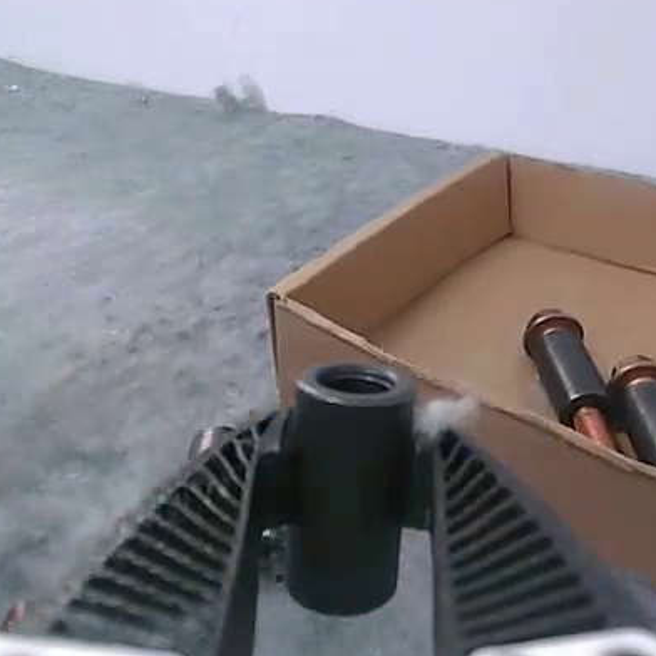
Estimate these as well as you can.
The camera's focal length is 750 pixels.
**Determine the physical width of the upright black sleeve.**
About 1.8 cm.

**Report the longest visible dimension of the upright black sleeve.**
About 3.7 cm.

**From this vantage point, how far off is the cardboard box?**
About 27.5 cm.

